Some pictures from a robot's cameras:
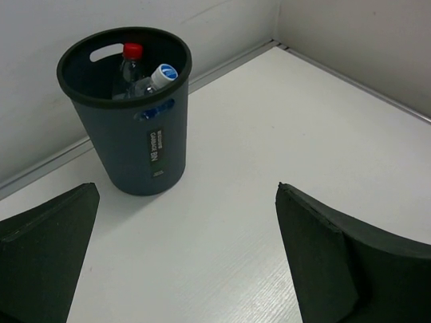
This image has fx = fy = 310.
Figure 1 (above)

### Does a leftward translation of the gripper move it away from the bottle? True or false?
false

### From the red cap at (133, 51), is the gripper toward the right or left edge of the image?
right

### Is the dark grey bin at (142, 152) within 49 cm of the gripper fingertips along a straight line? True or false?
true

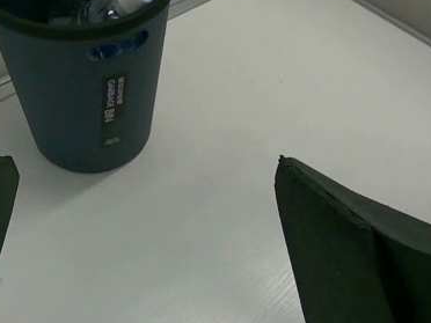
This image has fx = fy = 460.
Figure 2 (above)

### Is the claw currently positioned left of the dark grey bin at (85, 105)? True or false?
false

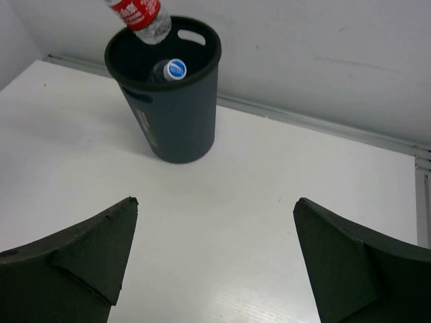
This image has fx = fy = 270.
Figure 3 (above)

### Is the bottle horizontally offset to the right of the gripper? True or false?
false

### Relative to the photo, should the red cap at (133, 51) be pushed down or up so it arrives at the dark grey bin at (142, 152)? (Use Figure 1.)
down

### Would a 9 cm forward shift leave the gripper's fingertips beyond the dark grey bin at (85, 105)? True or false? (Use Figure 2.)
false

